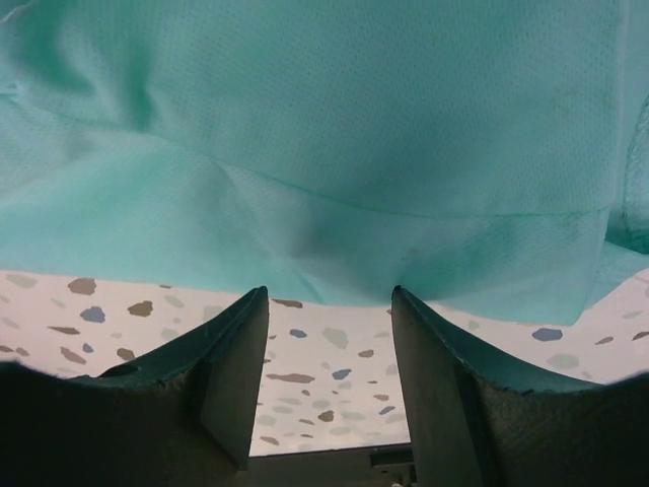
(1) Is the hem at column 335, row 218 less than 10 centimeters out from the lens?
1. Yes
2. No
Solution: 2.
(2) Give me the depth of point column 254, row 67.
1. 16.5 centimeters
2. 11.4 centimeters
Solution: 2.
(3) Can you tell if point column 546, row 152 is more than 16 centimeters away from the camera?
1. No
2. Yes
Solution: 1.
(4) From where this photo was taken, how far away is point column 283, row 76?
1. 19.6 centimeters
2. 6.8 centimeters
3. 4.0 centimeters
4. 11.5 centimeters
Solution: 4.
